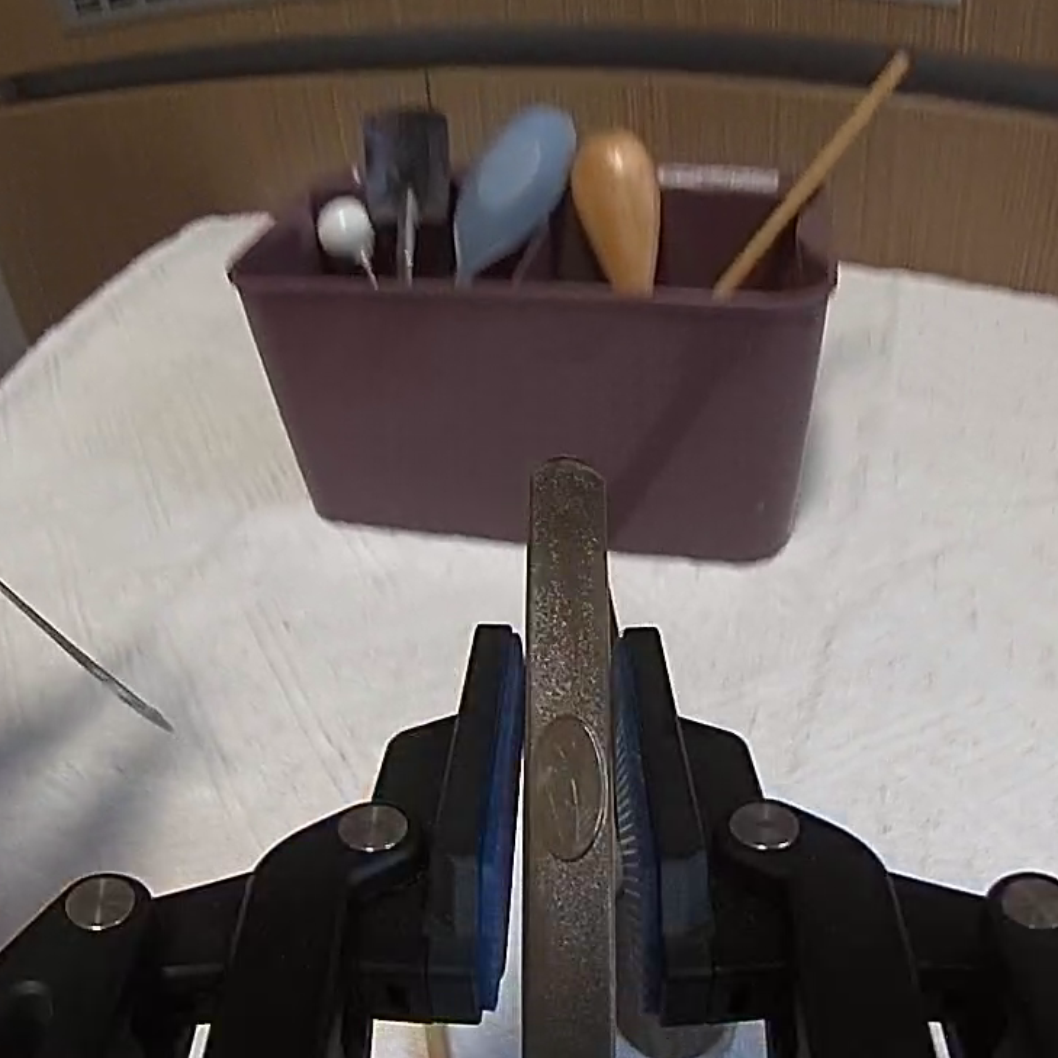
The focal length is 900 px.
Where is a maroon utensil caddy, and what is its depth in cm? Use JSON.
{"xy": [428, 396], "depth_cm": 27.9}
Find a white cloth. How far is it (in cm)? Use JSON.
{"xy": [961, 665], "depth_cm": 25.5}
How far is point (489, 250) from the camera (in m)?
0.30
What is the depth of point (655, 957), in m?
0.07
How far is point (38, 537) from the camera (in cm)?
33.0
